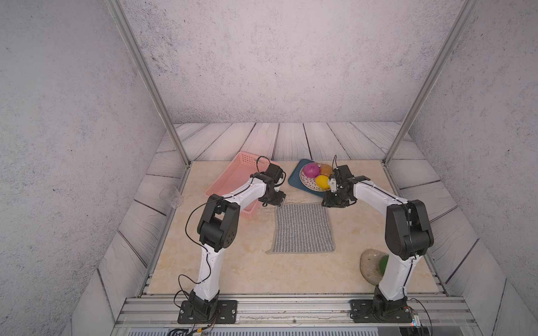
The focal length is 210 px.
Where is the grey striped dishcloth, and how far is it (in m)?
(303, 227), 0.960 m
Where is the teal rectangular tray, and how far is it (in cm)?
(294, 179), 114.3 cm
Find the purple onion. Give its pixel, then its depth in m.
(311, 170), 1.108 m
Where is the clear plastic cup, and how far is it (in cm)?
(170, 194), 104.4 cm
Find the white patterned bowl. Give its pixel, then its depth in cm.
(310, 183), 111.9 cm
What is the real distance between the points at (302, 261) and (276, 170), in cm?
38.8
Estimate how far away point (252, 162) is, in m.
1.185
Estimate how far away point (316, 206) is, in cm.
103.4
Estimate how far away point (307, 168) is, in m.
1.131
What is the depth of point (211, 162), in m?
1.245
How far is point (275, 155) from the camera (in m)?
1.247
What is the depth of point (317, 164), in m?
1.167
